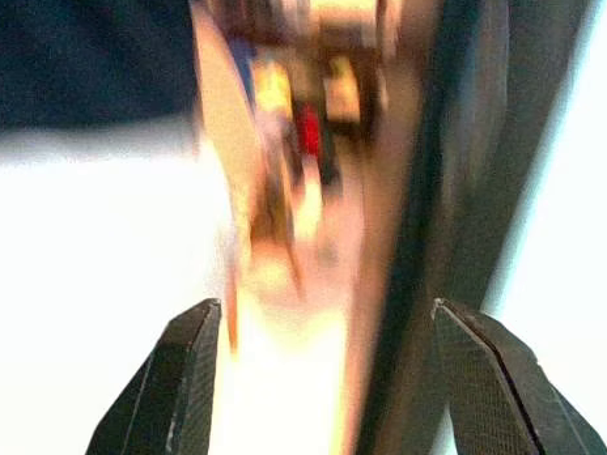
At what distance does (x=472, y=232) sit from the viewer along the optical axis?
163 millimetres

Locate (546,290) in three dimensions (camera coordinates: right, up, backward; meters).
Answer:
(0.073, -0.019, -0.164)

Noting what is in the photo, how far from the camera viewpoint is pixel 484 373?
0.285ft

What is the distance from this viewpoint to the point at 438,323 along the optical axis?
111mm

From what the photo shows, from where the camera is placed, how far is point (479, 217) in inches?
6.31

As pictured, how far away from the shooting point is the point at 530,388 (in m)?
0.08

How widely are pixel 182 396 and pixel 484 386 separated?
0.05 m

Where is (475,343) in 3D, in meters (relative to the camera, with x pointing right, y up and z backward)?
(0.029, -0.020, -0.092)

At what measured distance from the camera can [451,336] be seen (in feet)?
0.34

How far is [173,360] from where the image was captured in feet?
0.27

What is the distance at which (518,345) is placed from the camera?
3.49 inches

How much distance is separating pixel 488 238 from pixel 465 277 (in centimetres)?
1.6

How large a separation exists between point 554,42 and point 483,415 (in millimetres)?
95

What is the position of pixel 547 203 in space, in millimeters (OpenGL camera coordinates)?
(68, 7, -152)

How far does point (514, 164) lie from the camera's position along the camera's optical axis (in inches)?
5.91
